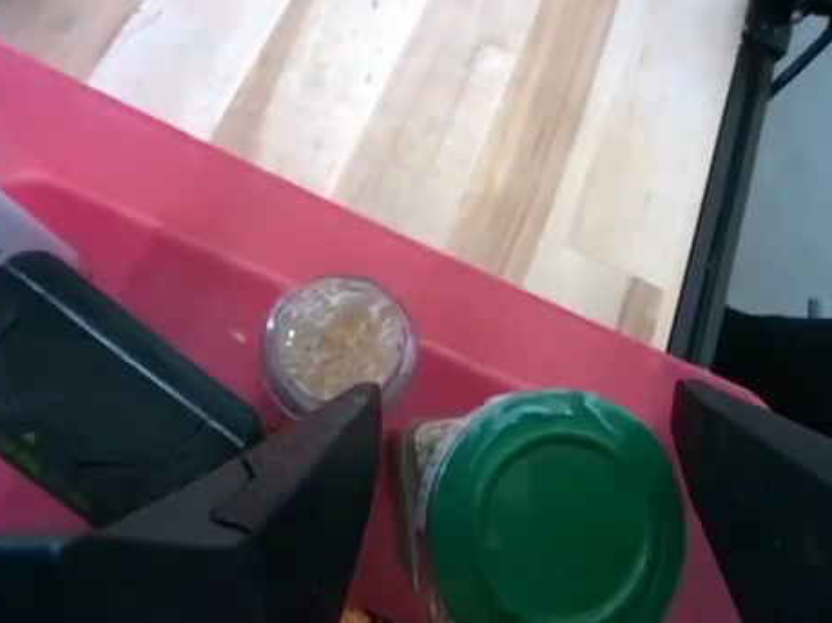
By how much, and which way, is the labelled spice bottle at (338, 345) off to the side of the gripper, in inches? Left: 1.6 inches.
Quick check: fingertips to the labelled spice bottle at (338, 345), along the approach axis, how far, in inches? Around 1.1 inches.
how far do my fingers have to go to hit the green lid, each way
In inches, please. Right: 0.1 inches, down: 0.1 inches and back: 0.9 inches.
